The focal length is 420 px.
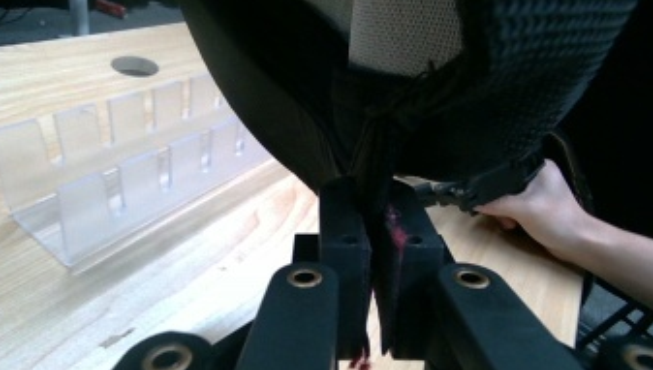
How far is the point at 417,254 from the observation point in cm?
7.9

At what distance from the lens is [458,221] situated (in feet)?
1.599

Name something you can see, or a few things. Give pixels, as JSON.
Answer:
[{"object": "bag", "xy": [452, 51]}]

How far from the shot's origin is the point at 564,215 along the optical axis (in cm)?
42.9

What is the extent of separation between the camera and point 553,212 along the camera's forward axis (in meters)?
0.429

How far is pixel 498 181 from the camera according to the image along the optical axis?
1.353 ft

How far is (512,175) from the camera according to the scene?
1.346ft
